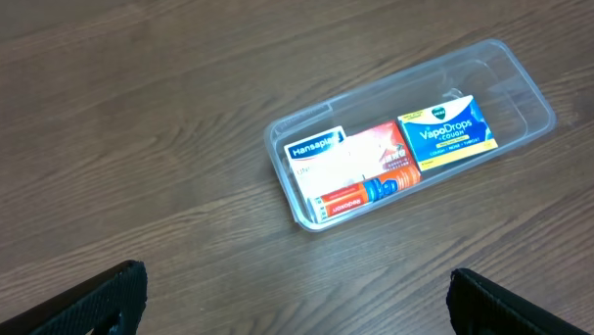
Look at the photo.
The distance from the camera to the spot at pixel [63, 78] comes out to 49 cm.
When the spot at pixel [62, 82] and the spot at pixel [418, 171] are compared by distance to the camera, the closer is the spot at pixel [418, 171].
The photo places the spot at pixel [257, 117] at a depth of 47 cm.
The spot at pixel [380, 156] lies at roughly 41 cm from the camera.
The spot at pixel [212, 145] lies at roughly 46 cm from the camera.
